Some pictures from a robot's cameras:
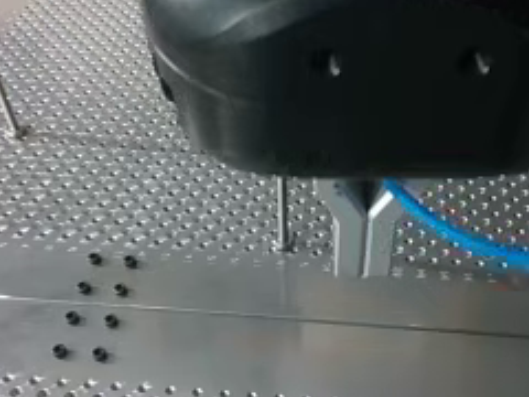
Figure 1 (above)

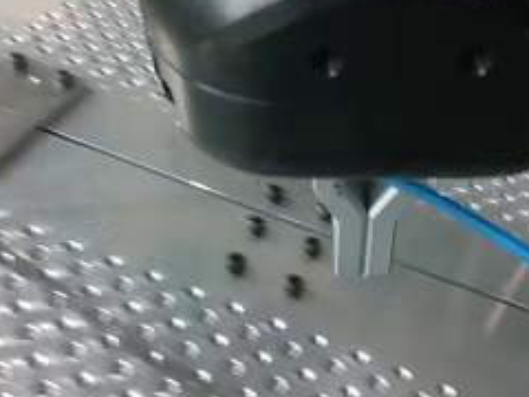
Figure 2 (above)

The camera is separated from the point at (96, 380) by 268 mm.
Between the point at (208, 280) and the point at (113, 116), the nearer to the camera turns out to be the point at (208, 280).
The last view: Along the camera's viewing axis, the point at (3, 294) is 292 mm out.
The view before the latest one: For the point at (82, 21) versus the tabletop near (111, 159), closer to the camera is the tabletop near (111, 159).
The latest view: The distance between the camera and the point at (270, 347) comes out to 292 mm.
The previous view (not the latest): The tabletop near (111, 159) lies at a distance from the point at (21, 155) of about 88 mm.
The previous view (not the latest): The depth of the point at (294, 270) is 566 mm.
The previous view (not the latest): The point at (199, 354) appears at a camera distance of 514 mm.
